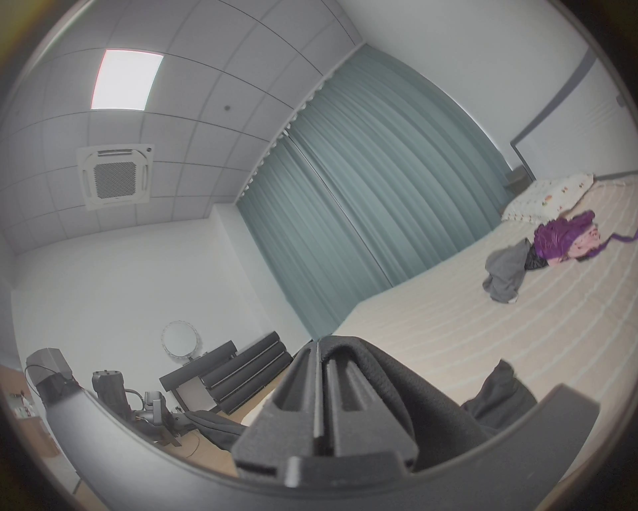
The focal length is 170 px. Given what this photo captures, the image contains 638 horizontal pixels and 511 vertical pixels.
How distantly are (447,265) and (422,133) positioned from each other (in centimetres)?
128.9

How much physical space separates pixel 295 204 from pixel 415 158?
5.121ft

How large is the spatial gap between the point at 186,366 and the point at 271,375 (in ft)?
3.493

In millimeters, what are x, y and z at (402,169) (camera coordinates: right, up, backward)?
(829, 856, -1496)

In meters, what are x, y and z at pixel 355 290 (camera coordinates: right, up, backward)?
(0.448, -0.428, -2.079)

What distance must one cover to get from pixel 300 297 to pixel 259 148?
234.2 centimetres

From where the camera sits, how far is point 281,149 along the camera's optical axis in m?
2.227

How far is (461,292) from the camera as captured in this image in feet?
2.113

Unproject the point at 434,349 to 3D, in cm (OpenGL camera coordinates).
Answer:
(37.9, -30.6, -45.3)

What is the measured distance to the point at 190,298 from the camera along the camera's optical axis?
2081 millimetres

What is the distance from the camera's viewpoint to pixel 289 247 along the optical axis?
2.516 metres

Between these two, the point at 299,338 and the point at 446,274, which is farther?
the point at 299,338

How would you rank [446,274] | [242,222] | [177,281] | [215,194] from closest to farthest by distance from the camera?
[446,274] < [177,281] < [215,194] < [242,222]

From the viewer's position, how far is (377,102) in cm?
141.9

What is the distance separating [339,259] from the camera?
2108 mm

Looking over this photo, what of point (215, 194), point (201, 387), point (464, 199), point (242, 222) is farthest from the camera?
point (242, 222)

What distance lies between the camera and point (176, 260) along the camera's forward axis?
2.178 m

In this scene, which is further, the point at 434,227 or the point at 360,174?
the point at 360,174

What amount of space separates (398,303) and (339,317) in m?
1.395

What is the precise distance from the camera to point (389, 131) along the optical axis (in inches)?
57.20

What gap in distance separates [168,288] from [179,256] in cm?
55.1

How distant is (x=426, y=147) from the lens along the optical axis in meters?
1.319

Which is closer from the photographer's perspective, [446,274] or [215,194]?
[446,274]
